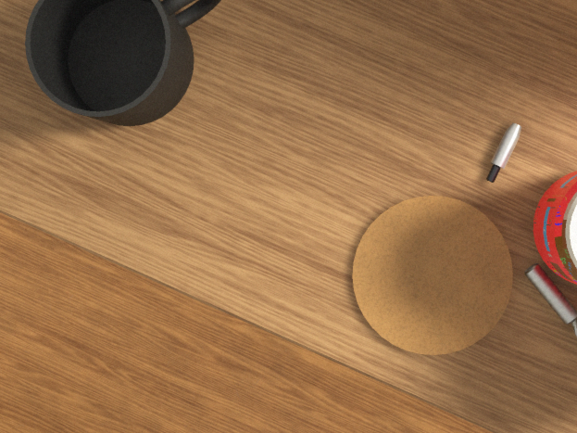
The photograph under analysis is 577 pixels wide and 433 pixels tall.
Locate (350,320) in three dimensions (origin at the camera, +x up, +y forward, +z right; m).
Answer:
(-0.067, 0.695, 0.040)

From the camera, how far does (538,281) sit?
676 mm

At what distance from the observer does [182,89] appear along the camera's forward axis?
688mm

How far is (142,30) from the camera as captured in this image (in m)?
0.698

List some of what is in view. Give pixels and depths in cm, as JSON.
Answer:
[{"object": "mug", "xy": [116, 48], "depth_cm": 69.9}, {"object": "coaster", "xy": [432, 274], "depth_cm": 68.7}]

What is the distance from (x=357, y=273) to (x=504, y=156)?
0.119 metres

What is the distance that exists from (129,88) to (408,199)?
0.195 meters

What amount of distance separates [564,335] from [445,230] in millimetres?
101

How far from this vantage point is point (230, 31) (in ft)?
2.290

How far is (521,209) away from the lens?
2.251 ft

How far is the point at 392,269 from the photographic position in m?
0.689

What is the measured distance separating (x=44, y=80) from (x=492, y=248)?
29.5cm

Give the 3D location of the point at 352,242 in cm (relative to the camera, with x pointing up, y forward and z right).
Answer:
(-1.7, 69.4, 4.1)

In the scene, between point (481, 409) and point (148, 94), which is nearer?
point (148, 94)

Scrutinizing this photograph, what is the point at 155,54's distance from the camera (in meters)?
0.698

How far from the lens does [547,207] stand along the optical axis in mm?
640
